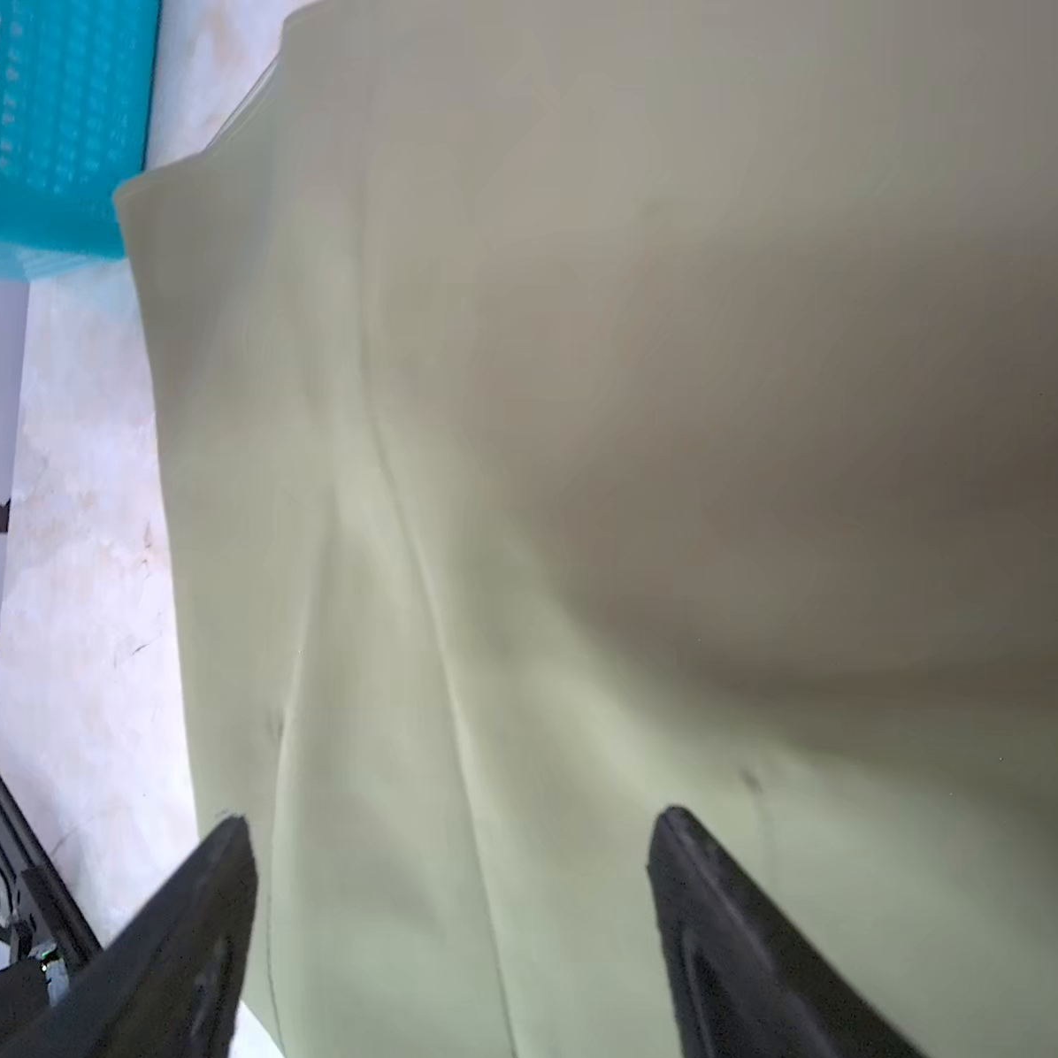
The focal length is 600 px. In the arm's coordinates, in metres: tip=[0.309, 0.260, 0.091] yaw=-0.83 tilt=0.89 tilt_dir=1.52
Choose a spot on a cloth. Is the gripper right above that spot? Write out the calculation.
Cloth: pixel (737, 381)
Where the gripper would land: (661, 757)
Gap right in the image ≈ 0.024 m
Gap up in the image ≈ 0.087 m
Image right, in the arm's axes = (cos(yaw), sin(yaw)) = (cos(-0.83), sin(-0.83)) = (0.675, -0.738)
Image up, in the arm's axes = (-sin(yaw), cos(yaw)) = (0.738, 0.675)
Move = gap right × image right + gap up × image up = 0.024 × (0.675, -0.738) + 0.087 × (0.738, 0.675) = (0.080, 0.041) m
Goal = tip + move = (0.309, 0.260) + (0.080, 0.041) = (0.389, 0.301) m
Length of the move = √(0.080² + 0.041²) = 0.090 m
Lined up (within 0.02 m)? 0.090 ≥ 0.02, so no
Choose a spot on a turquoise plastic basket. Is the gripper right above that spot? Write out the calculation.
Turquoise plastic basket: pixel (11, 108)
Where the gripper would land: (661, 757)
Gap right in the image ≈ -0.297 m
Gap up in the image ≈ 0.273 m
Image right, in the arm's axes = (cos(yaw), sin(yaw)) = (cos(-0.83), sin(-0.83)) = (0.675, -0.738)
Image up, in the arm's axes = (-sin(yaw), cos(yaw)) = (0.738, 0.675)
Move = gap right × image right + gap up × image up = -0.297 × (0.675, -0.738) + 0.273 × (0.738, 0.675) = (0.001, 0.403) m
Goal = tip + move = (0.309, 0.260) + (0.001, 0.403) = (0.310, 0.663) m
Length of the move = √(0.001² + 0.403²) = 0.403 m
Lined up (within 0.02 m)? 0.403 ≥ 0.02, so no
